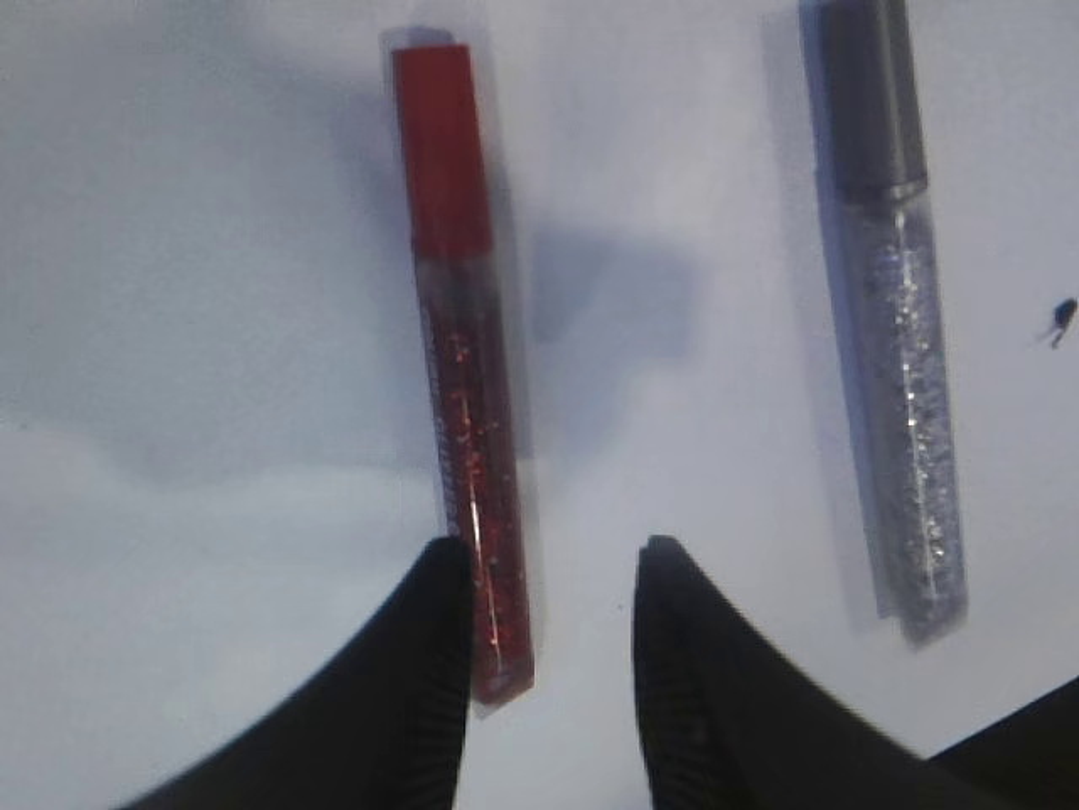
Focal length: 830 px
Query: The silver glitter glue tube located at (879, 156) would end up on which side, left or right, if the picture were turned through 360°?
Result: Right.
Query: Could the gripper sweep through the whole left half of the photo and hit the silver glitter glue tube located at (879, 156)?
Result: No.
